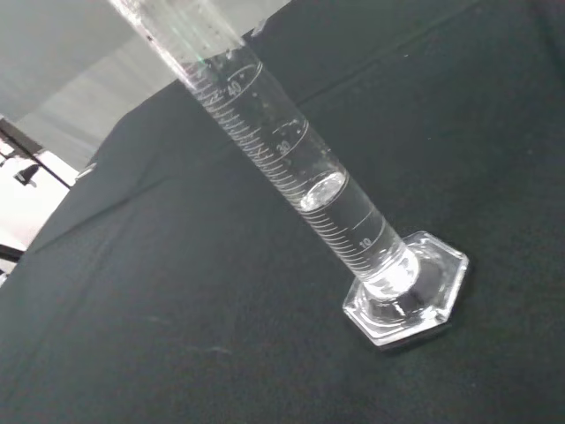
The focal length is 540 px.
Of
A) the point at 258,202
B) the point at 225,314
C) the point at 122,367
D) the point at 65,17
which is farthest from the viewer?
the point at 65,17

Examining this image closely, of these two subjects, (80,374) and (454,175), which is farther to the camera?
(80,374)

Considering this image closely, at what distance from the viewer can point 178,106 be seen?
76.7 cm

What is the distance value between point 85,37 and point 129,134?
1.04 m

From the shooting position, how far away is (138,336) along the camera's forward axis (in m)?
0.39

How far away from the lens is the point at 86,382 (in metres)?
0.39

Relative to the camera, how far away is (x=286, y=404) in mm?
254

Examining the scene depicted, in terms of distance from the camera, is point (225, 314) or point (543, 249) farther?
point (225, 314)

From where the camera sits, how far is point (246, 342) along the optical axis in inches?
11.99

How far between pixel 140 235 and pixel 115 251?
3.5 cm

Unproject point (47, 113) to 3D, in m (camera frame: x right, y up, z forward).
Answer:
(-0.822, 0.344, 1.883)

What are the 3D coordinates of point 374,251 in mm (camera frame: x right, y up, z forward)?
(38, -16, 229)

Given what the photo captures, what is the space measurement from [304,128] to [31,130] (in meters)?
1.96

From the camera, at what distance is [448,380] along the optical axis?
21.1 centimetres

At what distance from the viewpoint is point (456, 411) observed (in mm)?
200

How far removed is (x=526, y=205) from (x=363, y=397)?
0.11 m

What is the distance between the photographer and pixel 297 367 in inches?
10.48

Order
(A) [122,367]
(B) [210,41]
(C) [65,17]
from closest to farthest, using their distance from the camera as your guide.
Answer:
(B) [210,41]
(A) [122,367]
(C) [65,17]

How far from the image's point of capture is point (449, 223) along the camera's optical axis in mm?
269

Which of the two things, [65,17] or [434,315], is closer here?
[434,315]

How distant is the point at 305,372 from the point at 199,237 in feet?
0.66

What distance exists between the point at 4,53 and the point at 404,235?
182.6cm

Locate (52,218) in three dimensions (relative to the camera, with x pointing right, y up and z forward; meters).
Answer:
(-0.334, -0.008, 0.781)
